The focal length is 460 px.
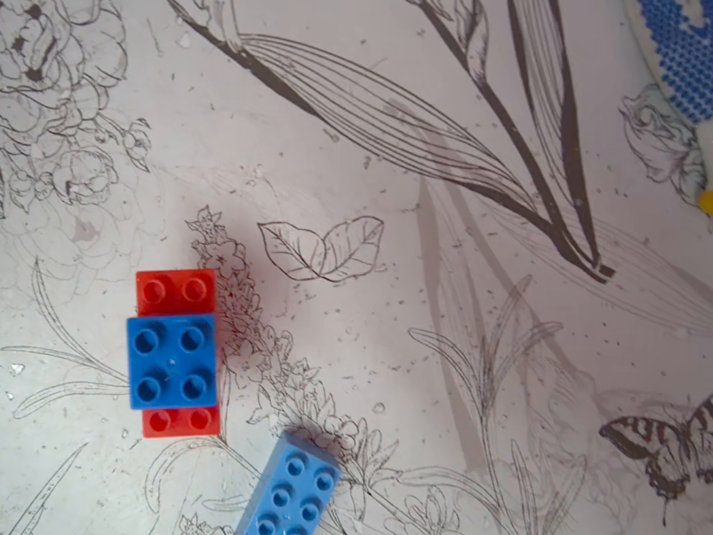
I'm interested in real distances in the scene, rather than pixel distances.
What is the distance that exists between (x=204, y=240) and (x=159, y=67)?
0.09m

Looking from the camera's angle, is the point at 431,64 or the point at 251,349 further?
the point at 431,64

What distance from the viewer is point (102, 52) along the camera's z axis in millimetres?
218

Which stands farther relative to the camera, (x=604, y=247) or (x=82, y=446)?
(x=604, y=247)

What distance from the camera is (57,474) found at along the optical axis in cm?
20.6

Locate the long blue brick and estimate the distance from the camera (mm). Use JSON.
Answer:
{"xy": [287, 508], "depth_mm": 219}

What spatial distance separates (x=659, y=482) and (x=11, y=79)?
407mm

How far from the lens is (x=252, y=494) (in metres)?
0.23

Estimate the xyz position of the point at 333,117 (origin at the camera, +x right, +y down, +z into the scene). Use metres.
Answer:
(-0.015, -0.072, 0.249)

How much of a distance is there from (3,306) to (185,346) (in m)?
0.13

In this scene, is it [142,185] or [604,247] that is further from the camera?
[604,247]

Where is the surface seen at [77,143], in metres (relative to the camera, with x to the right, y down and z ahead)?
(-0.142, -0.059, 0.213)

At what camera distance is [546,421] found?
278 millimetres

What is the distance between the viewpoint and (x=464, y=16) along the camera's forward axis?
269 millimetres

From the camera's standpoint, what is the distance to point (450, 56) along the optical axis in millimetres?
267

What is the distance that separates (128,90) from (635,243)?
0.931 ft

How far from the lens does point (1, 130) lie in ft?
0.67

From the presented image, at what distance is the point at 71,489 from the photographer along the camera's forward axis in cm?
20.7
